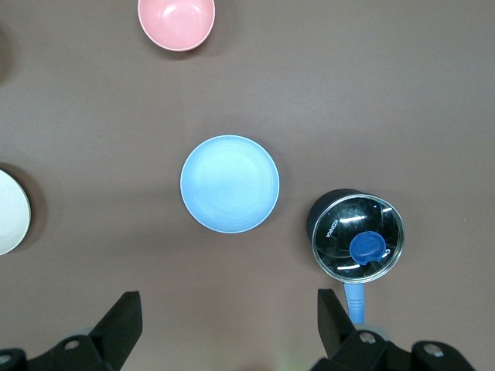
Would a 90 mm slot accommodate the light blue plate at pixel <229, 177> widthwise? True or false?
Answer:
False.
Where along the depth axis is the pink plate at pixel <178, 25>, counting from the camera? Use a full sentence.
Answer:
Looking through the camera, the pink plate at pixel <178, 25> is about 573 mm away.
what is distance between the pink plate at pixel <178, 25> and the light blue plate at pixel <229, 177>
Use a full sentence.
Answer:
The light blue plate at pixel <229, 177> lies at a distance from the pink plate at pixel <178, 25> of about 312 mm.
